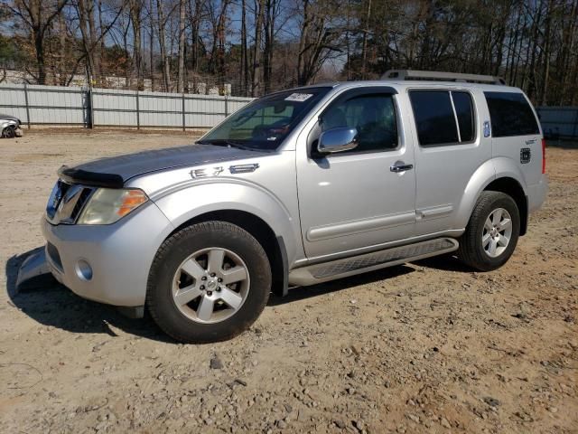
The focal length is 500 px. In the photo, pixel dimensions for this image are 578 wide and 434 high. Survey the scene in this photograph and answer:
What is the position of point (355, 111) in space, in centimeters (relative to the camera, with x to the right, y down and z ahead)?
(55, -87, 415)

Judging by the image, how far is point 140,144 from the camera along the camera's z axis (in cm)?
2014

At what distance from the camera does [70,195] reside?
3416 millimetres

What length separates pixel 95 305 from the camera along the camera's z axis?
13.3 feet

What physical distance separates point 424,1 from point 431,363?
41915 mm

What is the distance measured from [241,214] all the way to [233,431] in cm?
148

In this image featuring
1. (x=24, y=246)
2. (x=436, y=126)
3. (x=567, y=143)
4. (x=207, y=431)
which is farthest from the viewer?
(x=567, y=143)

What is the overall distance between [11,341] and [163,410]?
1428 millimetres

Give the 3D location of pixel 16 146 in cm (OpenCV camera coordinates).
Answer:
(-951, -248, 1753)

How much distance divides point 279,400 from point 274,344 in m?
0.68

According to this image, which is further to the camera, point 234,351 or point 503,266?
point 503,266

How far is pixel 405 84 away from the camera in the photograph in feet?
14.7

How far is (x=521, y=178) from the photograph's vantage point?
521 centimetres

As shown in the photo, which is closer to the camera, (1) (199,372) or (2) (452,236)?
(1) (199,372)

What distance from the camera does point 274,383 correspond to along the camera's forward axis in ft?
9.84

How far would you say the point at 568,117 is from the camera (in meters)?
27.9

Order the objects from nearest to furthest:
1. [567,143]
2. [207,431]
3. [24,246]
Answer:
[207,431]
[24,246]
[567,143]

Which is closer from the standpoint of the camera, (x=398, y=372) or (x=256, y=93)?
(x=398, y=372)

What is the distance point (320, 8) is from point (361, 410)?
38404 mm

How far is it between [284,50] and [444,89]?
4178 centimetres

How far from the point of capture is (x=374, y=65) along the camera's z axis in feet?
139

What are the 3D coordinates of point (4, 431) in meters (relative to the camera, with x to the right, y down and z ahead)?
(-1.41, 1.07, 2.50)

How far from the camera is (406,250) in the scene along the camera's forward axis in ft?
14.6
